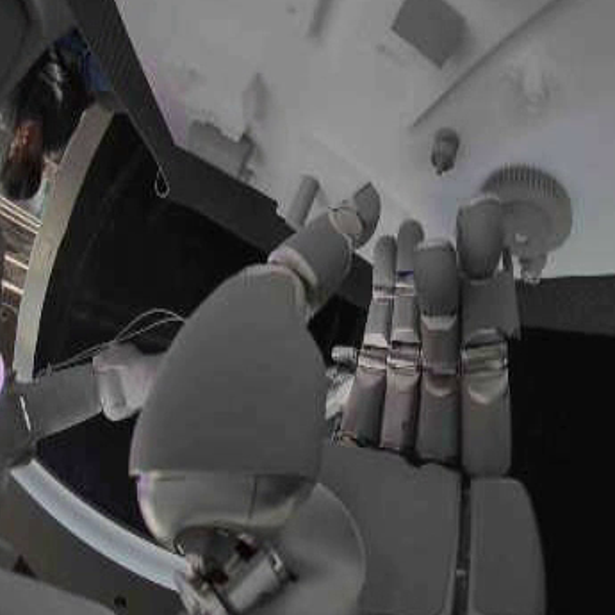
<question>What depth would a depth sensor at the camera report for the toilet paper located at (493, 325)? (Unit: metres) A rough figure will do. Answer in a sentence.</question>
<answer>I can't tell, because I don't see any toilet paper.</answer>
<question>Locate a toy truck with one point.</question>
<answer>I don't see the toy truck anywhere in the frame.</answer>
